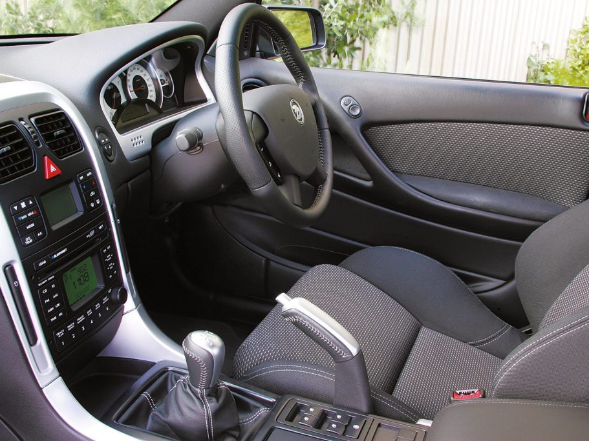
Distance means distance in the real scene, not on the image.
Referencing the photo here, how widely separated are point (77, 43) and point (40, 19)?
0.30m

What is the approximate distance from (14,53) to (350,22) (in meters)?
1.15

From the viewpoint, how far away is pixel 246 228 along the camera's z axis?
2.01 meters

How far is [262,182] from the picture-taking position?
1.22 metres

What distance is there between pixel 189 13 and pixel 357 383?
1237 millimetres

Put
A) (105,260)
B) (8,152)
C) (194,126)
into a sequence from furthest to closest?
(194,126)
(105,260)
(8,152)

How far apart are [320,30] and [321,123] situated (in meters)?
0.65

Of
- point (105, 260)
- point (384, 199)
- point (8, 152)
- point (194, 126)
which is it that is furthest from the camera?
point (384, 199)

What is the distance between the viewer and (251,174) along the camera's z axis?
3.96ft

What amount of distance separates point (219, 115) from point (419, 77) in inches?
30.3

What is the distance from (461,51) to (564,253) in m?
0.97

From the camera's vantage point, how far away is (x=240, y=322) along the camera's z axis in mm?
2046

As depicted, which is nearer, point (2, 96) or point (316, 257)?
point (2, 96)

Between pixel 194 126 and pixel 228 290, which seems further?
pixel 228 290

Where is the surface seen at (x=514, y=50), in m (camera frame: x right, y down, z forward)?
(0.70, -0.54, 1.91)

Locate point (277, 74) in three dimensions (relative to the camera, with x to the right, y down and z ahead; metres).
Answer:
(-0.06, -0.47, 1.91)

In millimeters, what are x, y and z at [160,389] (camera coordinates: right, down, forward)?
(-270, 340, 1206)

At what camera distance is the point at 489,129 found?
177 centimetres

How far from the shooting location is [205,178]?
1514mm

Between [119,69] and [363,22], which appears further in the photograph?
[363,22]

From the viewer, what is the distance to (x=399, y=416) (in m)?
1.08

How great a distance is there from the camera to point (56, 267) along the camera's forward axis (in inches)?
42.4

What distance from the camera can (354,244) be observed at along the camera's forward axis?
1.96 metres
